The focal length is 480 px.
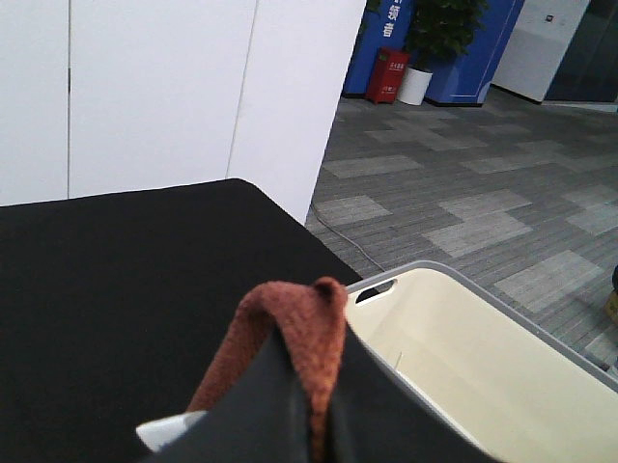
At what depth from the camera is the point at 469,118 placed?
18.240ft

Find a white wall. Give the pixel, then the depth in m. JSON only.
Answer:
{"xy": [146, 87], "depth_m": 1.035}

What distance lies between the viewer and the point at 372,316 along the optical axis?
26.88 inches

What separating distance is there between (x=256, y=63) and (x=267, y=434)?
120.5 centimetres

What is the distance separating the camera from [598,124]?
6702mm

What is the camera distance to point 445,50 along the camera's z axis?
17.592ft

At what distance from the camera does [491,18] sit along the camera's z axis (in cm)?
549.9

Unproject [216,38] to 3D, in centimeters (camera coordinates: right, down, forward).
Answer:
(-20.5, -39.0, 108.5)

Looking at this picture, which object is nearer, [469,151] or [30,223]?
[30,223]

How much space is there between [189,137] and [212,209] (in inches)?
7.73

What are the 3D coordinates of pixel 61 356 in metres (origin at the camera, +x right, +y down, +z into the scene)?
(-0.343, 0.204, 0.670)

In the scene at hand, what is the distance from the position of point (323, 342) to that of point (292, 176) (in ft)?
4.687

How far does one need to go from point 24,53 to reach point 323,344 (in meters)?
0.967

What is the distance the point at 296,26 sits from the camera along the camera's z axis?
1223 mm

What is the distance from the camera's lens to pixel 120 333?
0.731 meters

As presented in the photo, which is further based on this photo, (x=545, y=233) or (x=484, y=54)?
(x=484, y=54)

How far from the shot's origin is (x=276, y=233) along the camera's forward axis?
3.593 ft

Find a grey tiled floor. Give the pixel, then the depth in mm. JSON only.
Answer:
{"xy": [463, 184], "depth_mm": 3693}

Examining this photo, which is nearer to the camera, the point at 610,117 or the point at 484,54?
the point at 484,54
